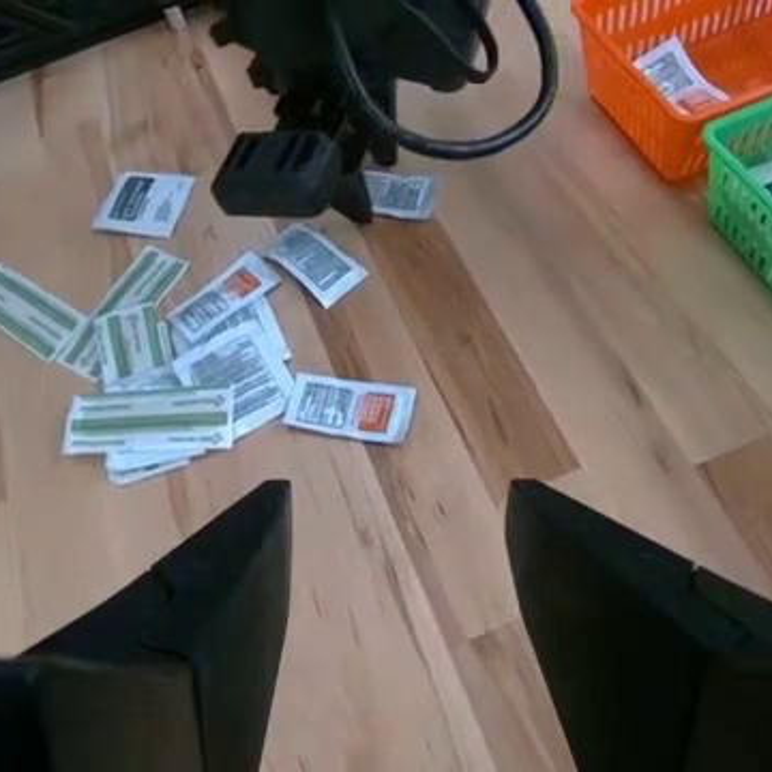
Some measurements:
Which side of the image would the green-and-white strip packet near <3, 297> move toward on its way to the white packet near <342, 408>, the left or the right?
right
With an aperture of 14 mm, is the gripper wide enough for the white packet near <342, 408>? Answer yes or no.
no
